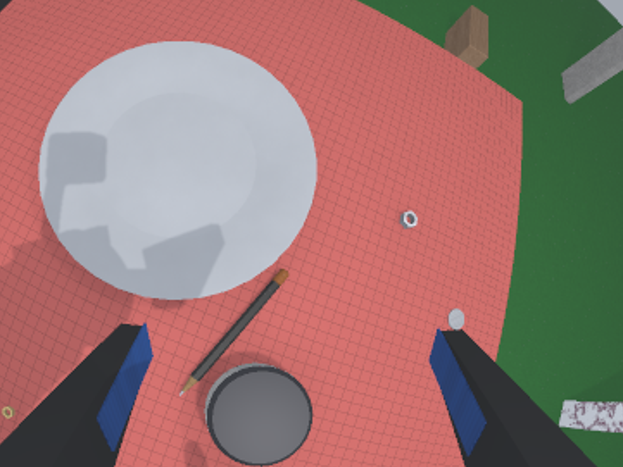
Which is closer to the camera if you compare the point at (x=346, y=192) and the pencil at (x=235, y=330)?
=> the pencil at (x=235, y=330)
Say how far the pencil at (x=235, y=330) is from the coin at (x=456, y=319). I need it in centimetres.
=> 23.2 cm
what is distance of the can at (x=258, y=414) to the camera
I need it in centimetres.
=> 28.0 cm
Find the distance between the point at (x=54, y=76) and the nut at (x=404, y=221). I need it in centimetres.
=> 39.5 cm
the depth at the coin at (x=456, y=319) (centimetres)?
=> 39.5 cm
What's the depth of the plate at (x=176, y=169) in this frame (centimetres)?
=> 33.6 cm
